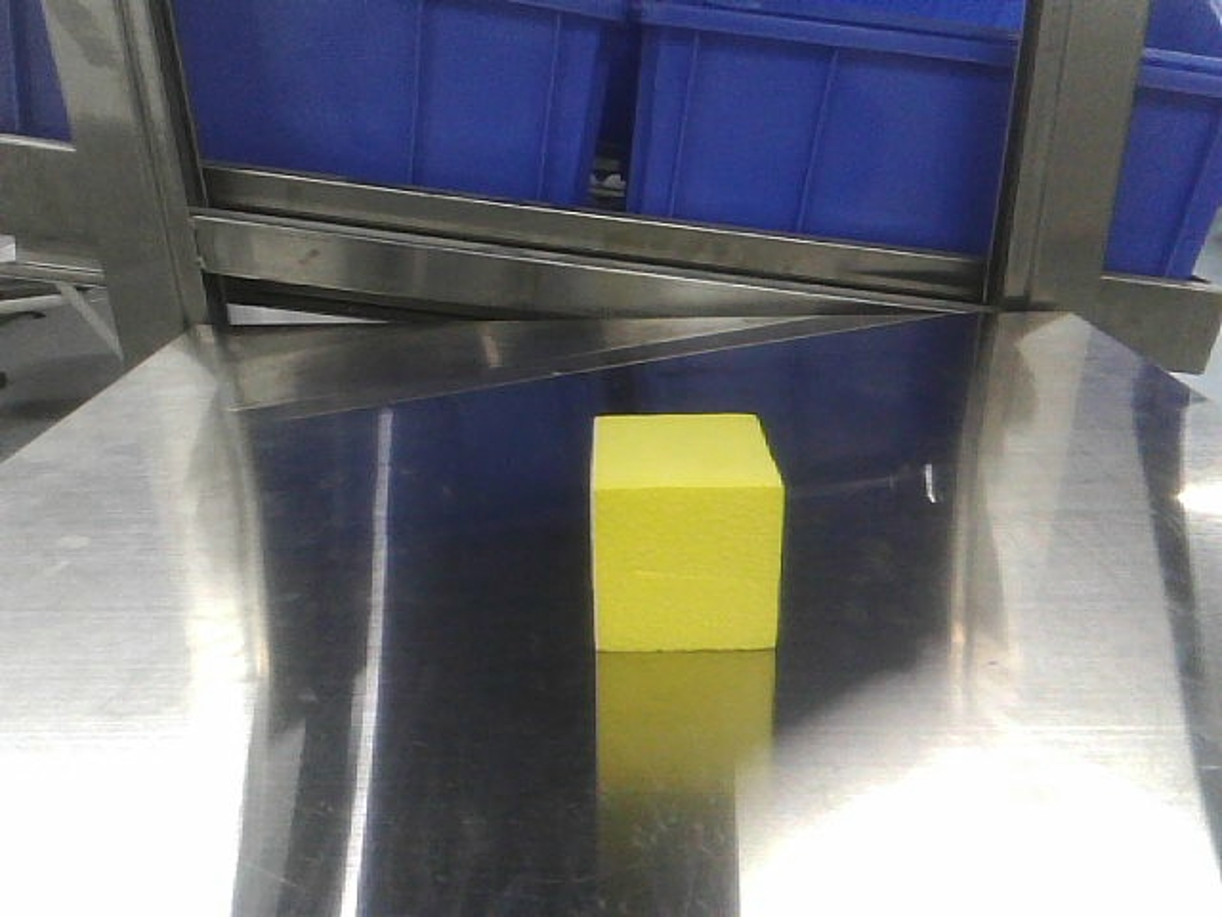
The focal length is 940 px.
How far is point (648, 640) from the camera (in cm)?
30.6
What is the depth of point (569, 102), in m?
0.715
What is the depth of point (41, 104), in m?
0.715
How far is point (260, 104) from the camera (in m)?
0.713
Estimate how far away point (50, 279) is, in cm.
73.2
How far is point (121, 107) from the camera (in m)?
0.608
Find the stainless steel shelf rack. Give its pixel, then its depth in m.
(144, 281), 0.658 m
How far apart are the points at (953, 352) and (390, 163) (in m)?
0.475
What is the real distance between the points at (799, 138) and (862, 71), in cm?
6.3
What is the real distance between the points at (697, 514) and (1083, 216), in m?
0.497
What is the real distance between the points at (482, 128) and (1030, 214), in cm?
40.7
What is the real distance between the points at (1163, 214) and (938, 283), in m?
0.193
